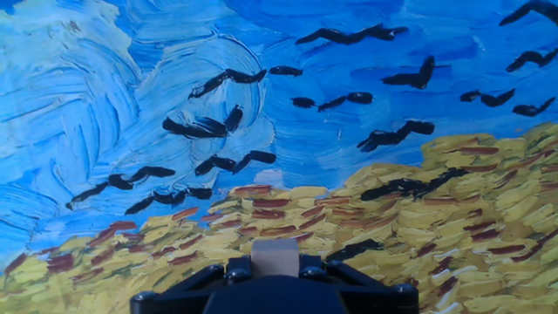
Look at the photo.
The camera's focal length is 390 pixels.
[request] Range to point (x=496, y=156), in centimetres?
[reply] From the viewpoint of this photo, point (x=496, y=156) is 35.9cm away.
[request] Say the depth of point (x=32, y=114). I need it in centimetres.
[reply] The camera is separated from point (x=32, y=114) by 34.6cm.
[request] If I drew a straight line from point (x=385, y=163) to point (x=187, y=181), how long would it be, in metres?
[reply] Measured in 3D, the distance from point (x=385, y=163) to point (x=187, y=181) is 0.181m.
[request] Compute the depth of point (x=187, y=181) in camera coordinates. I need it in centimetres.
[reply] The range from the camera to point (x=187, y=181) is 35.5cm.
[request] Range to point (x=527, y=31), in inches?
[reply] Point (x=527, y=31) has a depth from the camera of 13.7in.
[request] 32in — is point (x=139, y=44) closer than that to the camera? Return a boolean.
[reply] True
